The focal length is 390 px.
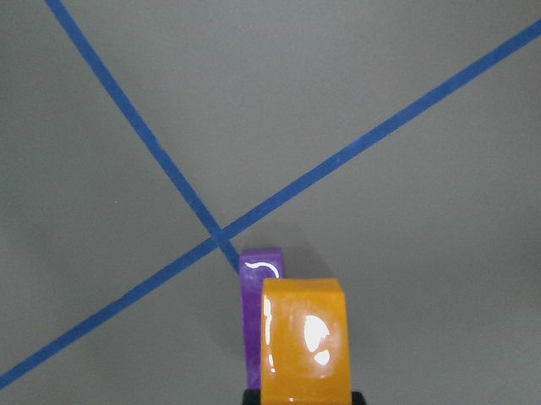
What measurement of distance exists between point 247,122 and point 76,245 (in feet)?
0.55

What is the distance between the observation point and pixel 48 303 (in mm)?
315

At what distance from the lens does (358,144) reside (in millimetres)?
293

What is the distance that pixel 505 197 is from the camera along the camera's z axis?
290mm

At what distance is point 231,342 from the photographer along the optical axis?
1.021 ft

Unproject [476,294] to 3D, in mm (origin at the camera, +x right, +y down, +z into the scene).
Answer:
(157, 72, 299)

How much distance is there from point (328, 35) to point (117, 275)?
245 mm

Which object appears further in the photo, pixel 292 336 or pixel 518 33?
pixel 518 33

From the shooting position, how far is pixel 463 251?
0.30 m

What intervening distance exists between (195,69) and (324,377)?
23.4cm

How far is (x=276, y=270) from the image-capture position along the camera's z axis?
0.28 metres

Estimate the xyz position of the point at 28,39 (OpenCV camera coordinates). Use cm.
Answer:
(-18.5, -12.4, 29.6)

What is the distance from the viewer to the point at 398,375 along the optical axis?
0.31 meters

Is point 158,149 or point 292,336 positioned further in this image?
point 158,149

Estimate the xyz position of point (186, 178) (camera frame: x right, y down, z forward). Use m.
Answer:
(-0.066, -0.018, 0.301)

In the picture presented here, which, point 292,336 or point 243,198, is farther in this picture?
point 243,198

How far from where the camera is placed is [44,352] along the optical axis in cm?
31.9

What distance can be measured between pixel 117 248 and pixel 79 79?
133 millimetres

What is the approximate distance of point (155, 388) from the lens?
0.32 metres

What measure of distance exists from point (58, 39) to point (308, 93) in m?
0.19

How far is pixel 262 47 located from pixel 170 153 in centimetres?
10.6
